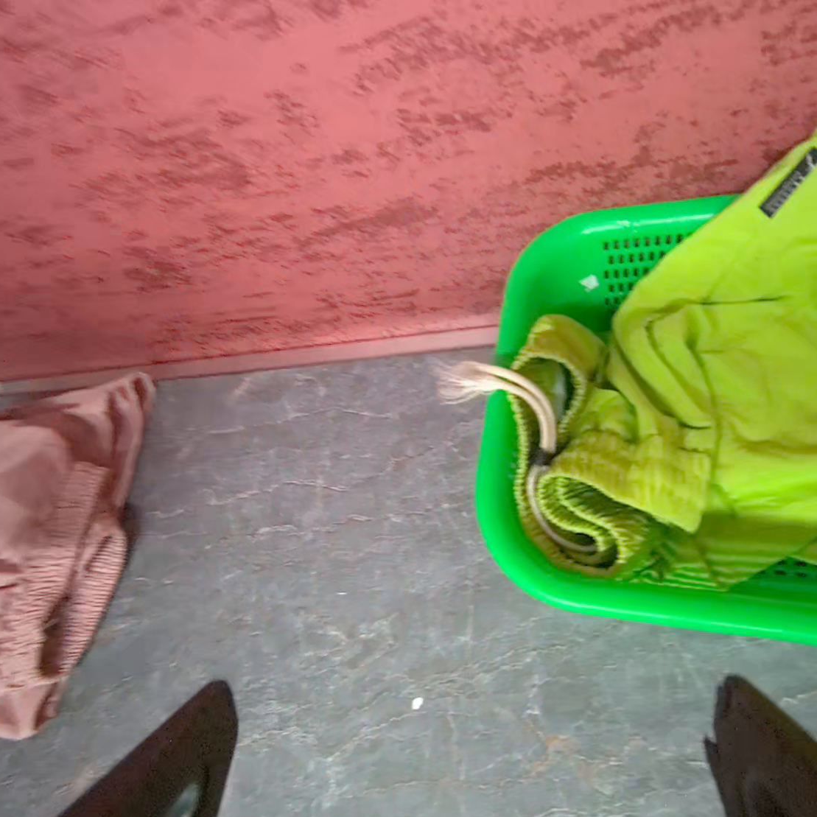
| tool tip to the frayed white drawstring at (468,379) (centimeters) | 23 |
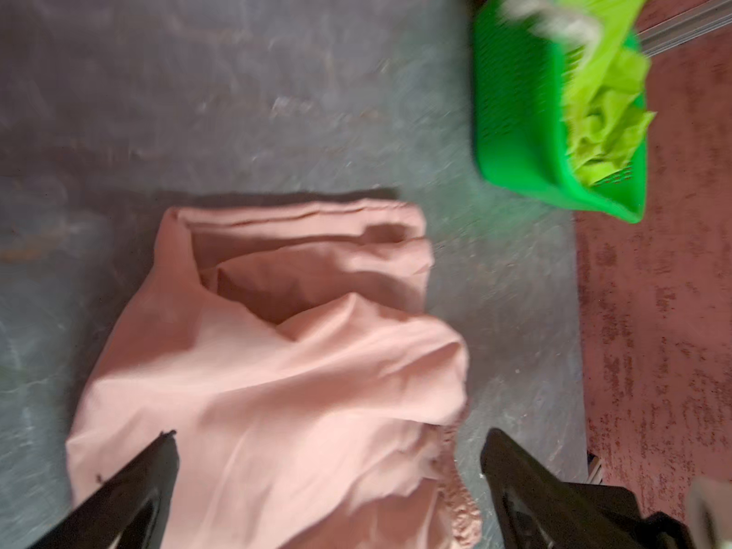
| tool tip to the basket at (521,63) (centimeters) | 38 |
